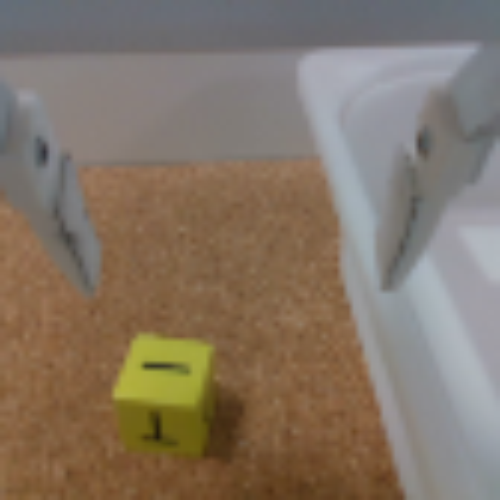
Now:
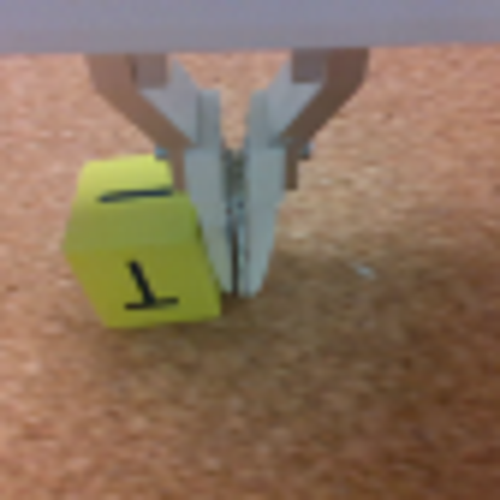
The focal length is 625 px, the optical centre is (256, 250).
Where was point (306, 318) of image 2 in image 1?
[1, 464]
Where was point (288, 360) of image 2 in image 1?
out of view
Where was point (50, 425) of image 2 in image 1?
out of view
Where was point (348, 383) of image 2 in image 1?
out of view
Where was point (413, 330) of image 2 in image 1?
[70, 466]
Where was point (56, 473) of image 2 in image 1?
out of view
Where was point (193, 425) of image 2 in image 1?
out of view
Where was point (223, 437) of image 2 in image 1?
out of view
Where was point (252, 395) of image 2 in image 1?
out of view
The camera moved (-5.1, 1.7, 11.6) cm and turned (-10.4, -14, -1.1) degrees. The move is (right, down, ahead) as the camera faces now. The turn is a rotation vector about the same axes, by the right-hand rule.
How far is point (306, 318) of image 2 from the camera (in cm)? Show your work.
Match in image 1: (1, 464)
Lens distortion: small
With the camera's turn undone = (1, 464) rotated by (10.4, 14, 1.1) degrees = (170, 331)
Parallax in x = 170 - 306 = -136 px
Pixels from centre = 170 - 256 = -86 px
Depth = (focal length × move right - pixels from centre × move ahead) / parallax = (625 × (-5.1) - (-86) × 11.6) / (-136) = (-3187.5 - (-997.6)) / (-136) = -2189.9 / (-136) = 16.1 cm
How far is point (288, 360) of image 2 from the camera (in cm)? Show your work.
Match in image 1: out of view, so can't triangulate
Depth ≈ 16.0 cm
